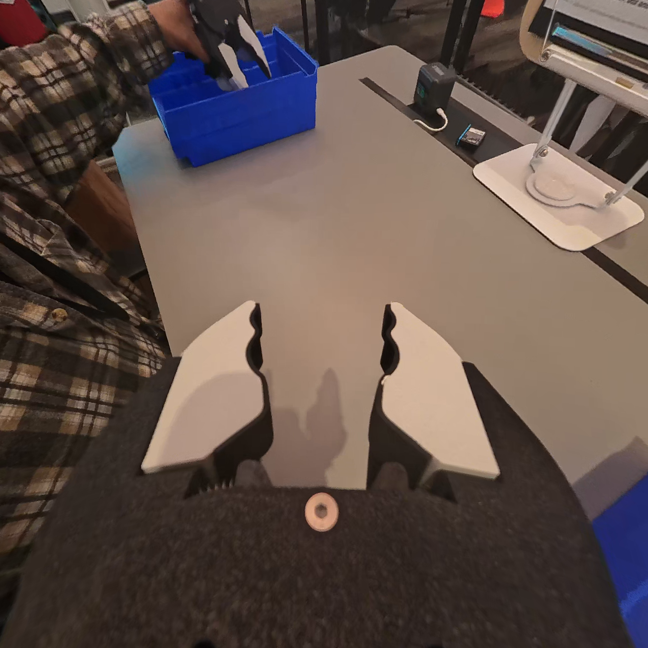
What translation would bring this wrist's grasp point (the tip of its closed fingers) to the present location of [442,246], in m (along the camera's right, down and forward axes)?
(0.181, -0.109, 0.271)

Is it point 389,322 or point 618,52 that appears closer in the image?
point 389,322

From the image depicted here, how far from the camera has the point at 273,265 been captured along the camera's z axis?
41.4 centimetres

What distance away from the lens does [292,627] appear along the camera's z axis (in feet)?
0.122

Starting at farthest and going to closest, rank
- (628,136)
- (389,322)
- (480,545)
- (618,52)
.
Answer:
1. (628,136)
2. (618,52)
3. (389,322)
4. (480,545)

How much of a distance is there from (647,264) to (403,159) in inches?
15.79

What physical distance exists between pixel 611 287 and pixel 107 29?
809mm

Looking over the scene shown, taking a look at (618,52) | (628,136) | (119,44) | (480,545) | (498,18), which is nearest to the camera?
(480,545)

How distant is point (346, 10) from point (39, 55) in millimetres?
2551

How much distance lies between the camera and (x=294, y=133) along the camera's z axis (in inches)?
22.13

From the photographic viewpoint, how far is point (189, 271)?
0.417 meters

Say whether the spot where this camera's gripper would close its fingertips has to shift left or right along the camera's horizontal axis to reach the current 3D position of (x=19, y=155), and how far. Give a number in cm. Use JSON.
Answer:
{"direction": "left", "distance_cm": 41.0}

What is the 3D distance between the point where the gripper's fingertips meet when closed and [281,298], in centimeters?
25.3

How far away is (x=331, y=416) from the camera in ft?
1.024

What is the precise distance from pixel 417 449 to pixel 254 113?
2.007 feet

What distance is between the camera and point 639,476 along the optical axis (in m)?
0.272

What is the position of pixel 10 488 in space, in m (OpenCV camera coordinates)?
(-0.255, 0.134, 0.222)

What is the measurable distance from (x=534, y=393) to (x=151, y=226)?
0.610 metres

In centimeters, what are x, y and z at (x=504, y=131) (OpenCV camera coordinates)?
(35.5, -37.9, 53.6)

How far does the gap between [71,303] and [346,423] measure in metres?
0.346

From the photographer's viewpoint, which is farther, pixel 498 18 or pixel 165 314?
pixel 498 18

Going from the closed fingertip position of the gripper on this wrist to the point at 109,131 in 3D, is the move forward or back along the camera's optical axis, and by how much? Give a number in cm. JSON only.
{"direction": "forward", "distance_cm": 30.5}

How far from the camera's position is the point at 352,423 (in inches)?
12.13

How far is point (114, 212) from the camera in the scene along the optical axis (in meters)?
0.756

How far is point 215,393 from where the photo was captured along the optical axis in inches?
3.04

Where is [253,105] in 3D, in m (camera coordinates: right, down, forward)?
(-0.125, -0.387, 0.481)

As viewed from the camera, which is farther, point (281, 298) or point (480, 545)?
point (281, 298)
